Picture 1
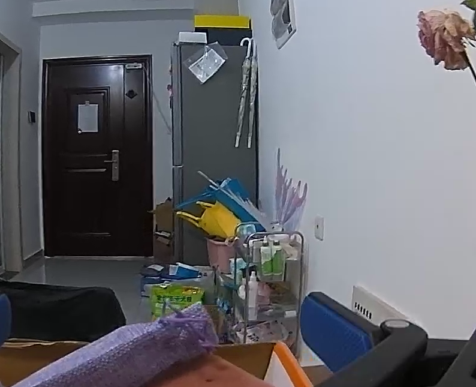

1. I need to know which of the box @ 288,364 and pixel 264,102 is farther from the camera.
pixel 264,102
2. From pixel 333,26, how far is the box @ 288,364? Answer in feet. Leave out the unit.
4.7
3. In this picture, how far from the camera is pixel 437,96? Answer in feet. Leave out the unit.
3.0
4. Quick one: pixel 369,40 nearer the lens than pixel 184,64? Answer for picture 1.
Yep.
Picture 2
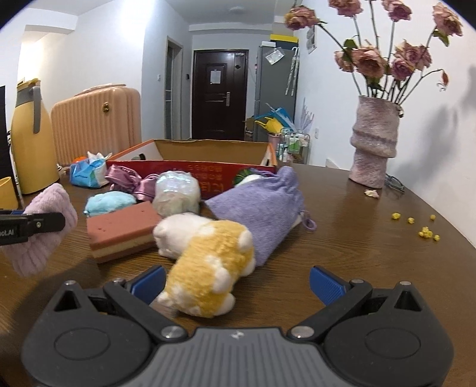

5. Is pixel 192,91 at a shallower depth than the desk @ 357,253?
Nope.
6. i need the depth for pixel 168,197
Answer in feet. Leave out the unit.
0.8
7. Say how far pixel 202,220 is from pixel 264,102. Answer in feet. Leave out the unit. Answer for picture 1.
2.6
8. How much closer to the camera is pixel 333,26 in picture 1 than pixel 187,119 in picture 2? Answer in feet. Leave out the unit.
9.0
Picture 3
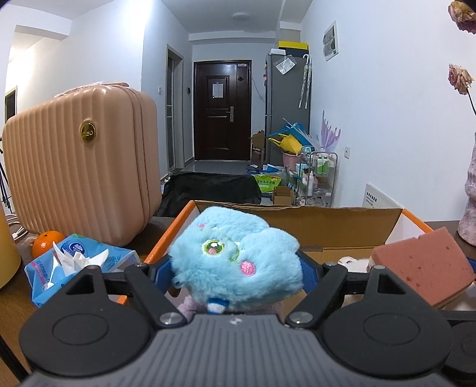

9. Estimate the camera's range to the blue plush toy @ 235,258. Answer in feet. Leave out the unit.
0.4
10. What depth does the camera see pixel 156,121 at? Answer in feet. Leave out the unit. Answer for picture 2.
9.6
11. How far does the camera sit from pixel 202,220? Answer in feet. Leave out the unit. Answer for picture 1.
8.4
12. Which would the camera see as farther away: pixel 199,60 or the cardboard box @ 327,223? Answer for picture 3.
pixel 199,60
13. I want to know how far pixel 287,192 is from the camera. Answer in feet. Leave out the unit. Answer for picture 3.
7.1
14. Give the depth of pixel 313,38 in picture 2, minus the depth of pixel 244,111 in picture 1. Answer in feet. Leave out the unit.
-4.3
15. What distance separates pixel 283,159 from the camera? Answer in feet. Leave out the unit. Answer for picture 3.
8.7
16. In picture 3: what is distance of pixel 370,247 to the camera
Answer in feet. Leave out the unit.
1.0
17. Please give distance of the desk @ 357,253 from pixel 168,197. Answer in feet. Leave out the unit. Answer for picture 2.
0.8
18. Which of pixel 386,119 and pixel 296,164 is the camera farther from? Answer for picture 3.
pixel 296,164
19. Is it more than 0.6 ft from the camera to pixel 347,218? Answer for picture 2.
Yep.
